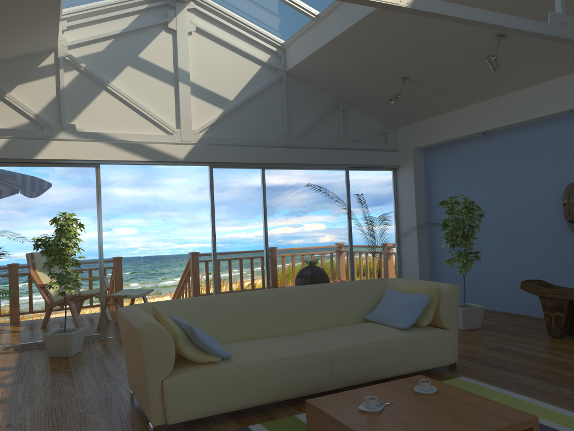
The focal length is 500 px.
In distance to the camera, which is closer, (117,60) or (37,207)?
(37,207)

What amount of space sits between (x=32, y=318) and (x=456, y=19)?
4978mm

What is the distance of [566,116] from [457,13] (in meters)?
3.23

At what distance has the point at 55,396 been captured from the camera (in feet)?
11.8

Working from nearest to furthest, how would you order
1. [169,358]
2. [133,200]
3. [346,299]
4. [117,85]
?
1. [169,358]
2. [346,299]
3. [117,85]
4. [133,200]

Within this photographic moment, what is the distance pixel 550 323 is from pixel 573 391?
159 cm

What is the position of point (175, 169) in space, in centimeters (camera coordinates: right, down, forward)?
(-282, -115, 1255)

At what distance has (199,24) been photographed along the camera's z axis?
6.19m

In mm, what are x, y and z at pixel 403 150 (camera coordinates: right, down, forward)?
(1722, -954, 7326)

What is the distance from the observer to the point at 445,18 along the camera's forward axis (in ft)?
8.86

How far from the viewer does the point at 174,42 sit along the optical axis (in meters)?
6.10

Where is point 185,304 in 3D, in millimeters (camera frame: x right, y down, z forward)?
(-734, 644, 3604)

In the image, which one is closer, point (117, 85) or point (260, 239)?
point (117, 85)

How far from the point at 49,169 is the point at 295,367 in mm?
3835

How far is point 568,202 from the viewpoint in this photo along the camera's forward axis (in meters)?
5.14

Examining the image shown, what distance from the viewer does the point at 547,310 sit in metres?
4.70

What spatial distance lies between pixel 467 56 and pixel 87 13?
166 inches

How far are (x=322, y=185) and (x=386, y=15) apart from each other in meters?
2.56

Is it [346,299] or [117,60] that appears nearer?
[346,299]

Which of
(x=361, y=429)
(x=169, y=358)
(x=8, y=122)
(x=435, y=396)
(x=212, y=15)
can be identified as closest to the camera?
(x=361, y=429)

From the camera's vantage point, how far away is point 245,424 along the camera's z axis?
2912mm

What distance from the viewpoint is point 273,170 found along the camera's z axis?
6.58m

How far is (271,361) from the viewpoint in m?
3.06
